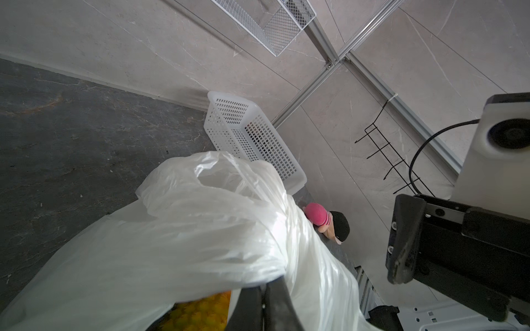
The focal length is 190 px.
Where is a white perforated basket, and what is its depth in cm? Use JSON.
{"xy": [241, 132], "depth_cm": 72.3}
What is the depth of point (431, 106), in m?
0.666
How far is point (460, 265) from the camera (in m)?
0.143
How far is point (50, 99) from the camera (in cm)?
32.9
